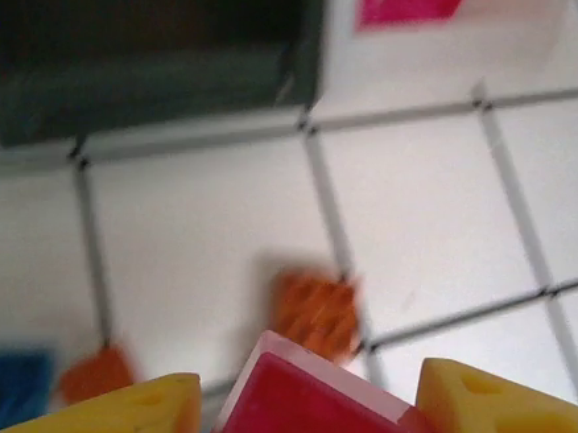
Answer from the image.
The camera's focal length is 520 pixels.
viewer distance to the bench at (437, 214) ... 24.7 centimetres
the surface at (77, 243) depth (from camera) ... 20.0 centimetres
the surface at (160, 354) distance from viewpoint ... 19.8 centimetres
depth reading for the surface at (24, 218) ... 19.7 centimetres
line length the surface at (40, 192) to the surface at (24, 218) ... 1.2 centimetres
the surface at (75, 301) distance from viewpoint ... 19.5 centimetres
